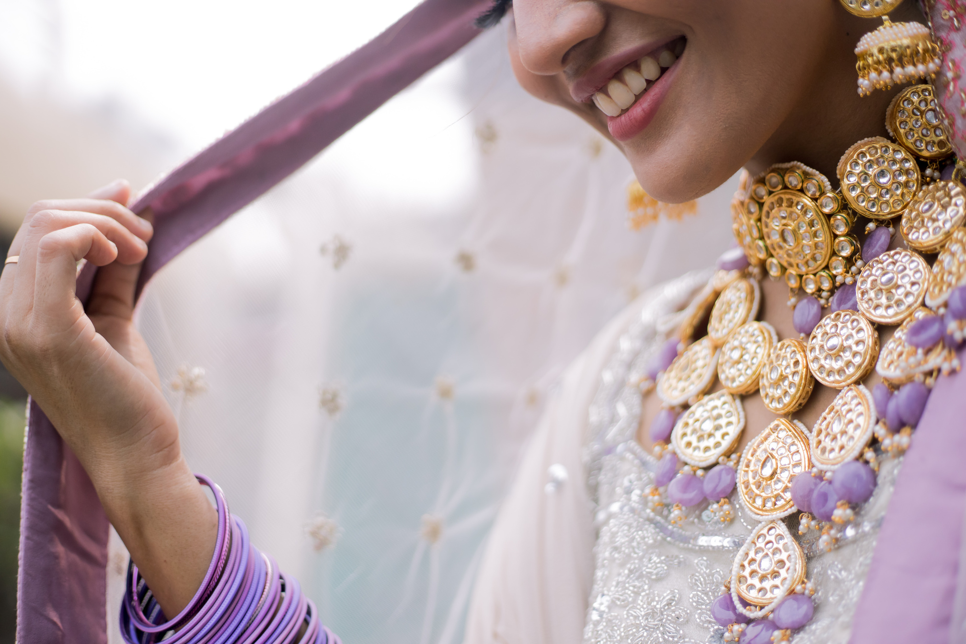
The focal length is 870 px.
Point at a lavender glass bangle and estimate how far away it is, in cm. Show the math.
Pixel: (208, 576)
Edge pixels: (150, 630), (227, 505)
Apparent span = sqrt((227 - 150)^2 + (630 - 505)^2) = 147 px
True span ≈ 6.6 cm
Distance from the camera = focal length * true span / apparent span = 870 * 6.6 / 147 = 39.1 cm
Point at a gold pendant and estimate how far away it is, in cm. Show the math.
Pixel: (797, 227)
Edge pixels: (762, 178), (834, 283)
Apparent span = sqrt((834 - 762)^2 + (283 - 178)^2) = 127 px
True span ≈ 5.6 cm
Distance from the camera = focal length * true span / apparent span = 870 * 5.6 / 127 = 38.4 cm
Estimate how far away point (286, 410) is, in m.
0.479
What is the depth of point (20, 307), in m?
0.371
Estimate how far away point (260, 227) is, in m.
0.485
